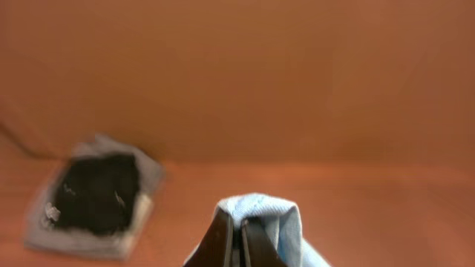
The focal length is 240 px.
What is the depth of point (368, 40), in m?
0.526
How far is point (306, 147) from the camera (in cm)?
77.9
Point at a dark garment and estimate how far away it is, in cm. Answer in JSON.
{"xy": [99, 188], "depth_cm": 57.7}
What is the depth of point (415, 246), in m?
0.616
